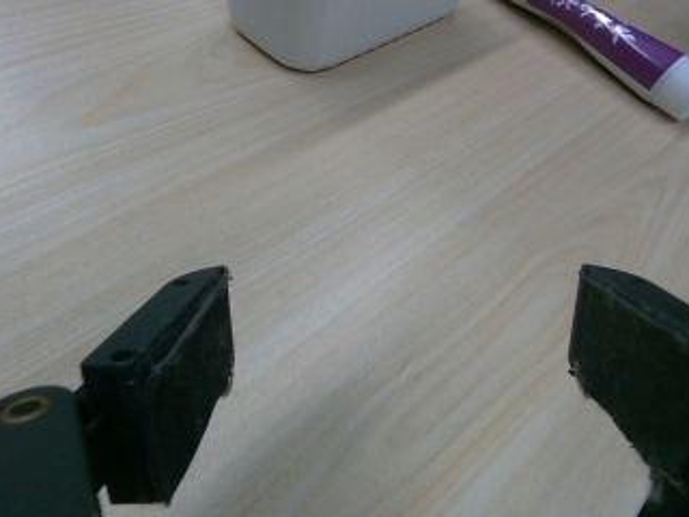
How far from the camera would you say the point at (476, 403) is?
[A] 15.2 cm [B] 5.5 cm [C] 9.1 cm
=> A
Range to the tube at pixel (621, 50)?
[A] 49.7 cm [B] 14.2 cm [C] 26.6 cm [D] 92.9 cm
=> C
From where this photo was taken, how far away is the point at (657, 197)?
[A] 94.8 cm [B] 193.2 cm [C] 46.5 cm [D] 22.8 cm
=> D
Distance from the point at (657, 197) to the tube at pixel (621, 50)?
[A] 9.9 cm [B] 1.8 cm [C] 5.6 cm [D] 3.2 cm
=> A
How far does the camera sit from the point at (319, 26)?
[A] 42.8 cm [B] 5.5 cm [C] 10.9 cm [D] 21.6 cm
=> D
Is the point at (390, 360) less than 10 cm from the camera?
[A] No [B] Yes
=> A
